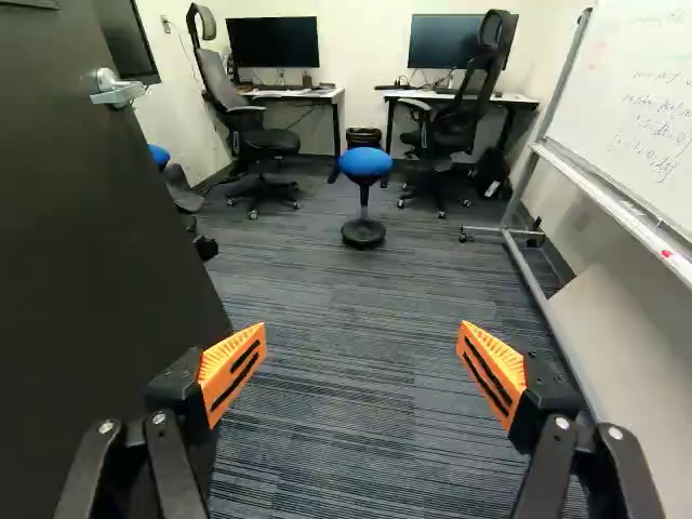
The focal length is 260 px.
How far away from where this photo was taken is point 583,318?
1.129 metres

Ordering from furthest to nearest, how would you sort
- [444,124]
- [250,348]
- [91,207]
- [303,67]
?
[303,67]
[444,124]
[91,207]
[250,348]

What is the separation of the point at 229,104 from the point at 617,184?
216.8cm

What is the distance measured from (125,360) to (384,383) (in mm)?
858

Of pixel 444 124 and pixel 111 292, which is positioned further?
pixel 444 124

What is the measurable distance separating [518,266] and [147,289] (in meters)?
1.850

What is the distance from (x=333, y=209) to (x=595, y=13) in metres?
1.801

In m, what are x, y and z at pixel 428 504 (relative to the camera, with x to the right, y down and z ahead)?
(0.227, 0.730, 0.787)

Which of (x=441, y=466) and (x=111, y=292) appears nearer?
(x=111, y=292)

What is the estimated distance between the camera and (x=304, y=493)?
2.630 feet

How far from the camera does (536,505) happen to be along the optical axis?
7.5 centimetres

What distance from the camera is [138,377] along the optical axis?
56.6cm

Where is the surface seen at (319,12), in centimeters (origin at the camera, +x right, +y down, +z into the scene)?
(-32.0, -225.6, 220.2)

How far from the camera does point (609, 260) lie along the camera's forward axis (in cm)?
107.2

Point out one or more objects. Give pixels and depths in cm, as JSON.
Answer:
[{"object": "blue stool", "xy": [364, 162], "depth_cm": 142.2}, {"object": "dark door", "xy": [97, 249], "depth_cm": 50.3}, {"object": "wheeled whiteboard", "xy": [639, 97], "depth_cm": 81.3}]

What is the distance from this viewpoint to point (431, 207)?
88.67 inches

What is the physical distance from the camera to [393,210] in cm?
220.8

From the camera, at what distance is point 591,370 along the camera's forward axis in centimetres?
102.0
